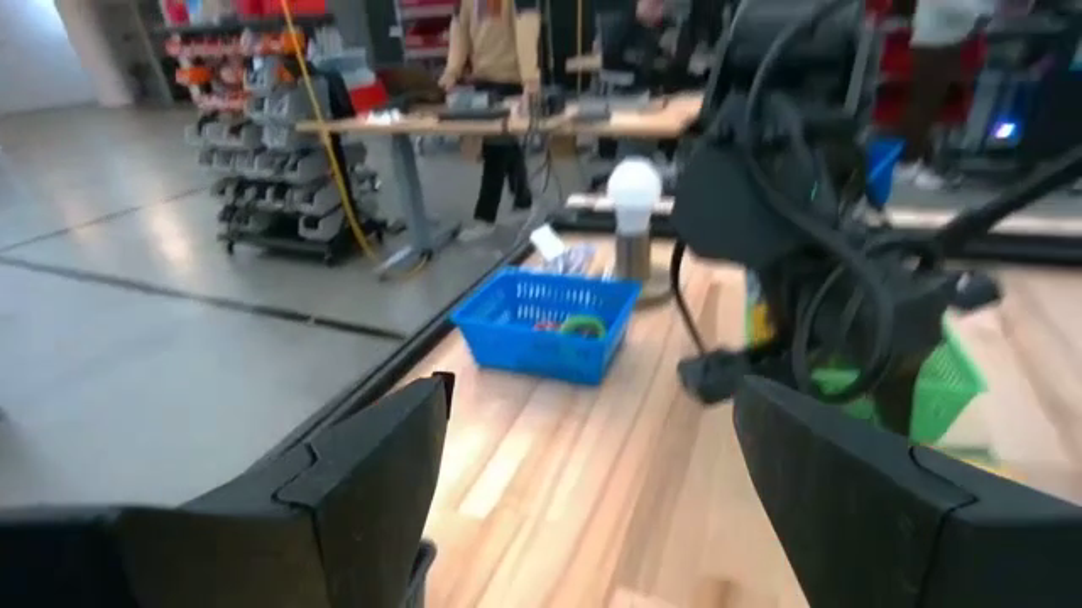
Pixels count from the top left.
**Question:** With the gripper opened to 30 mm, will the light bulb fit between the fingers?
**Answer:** No

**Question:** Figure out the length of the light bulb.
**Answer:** 80 mm

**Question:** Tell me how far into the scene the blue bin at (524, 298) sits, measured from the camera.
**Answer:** 586 mm

